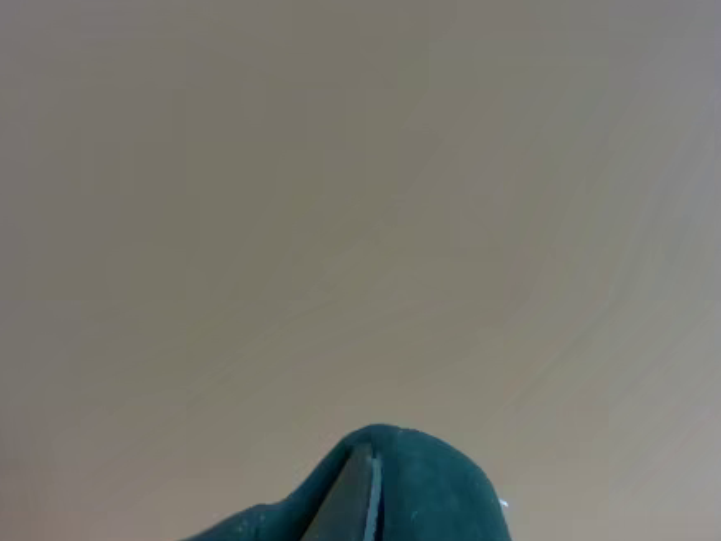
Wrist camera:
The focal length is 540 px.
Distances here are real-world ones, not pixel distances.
| line length pixel column 629, row 91 to pixel column 471, row 89 | 108 mm |
| pixel column 76, row 535 range from camera | 508 mm |
| deeper object, pixel column 164, row 482 vs pixel column 413, row 276 | pixel column 164, row 482 |
| est. distance pixel column 93, row 259 to pixel column 76, row 535 | 286 mm |
| camera-to-pixel column 471, row 89 distance | 349 mm |
| point-to-point distance pixel column 164, row 482–pixel column 624, row 371 | 412 mm |
| closest to lens, pixel column 624, row 371 or pixel column 629, row 91 | pixel column 629, row 91 |
